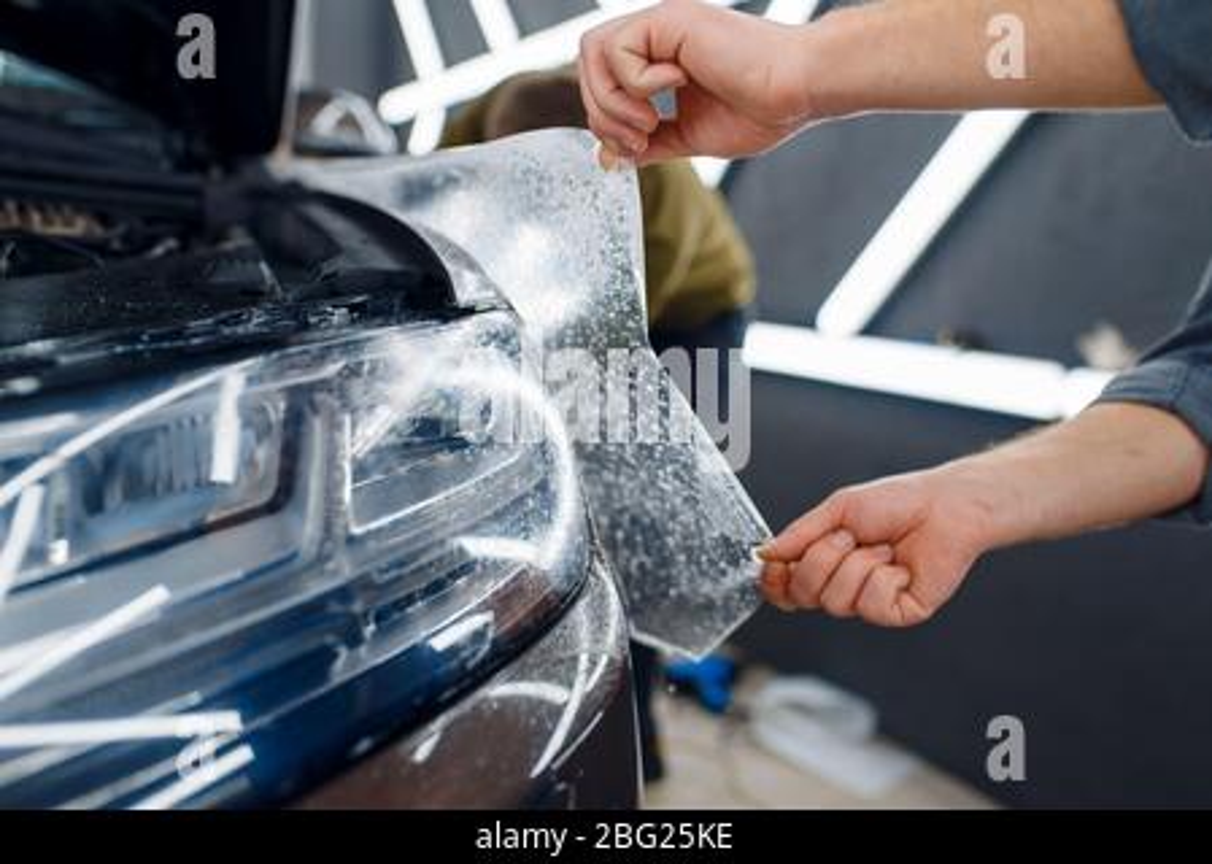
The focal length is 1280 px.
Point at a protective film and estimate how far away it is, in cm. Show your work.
Pixel: (576, 330)
Edges: (479, 147), (732, 627)
Span in pixels = √((732 − 479)² + (627 − 147)²) = 543 px
True span ≈ 30.0 cm
Distance = focal length × true span / span in pixels = 1280 × 30.0 / 543 = 70.7 cm
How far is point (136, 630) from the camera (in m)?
0.527
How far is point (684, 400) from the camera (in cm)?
68.2
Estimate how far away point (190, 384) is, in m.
0.551
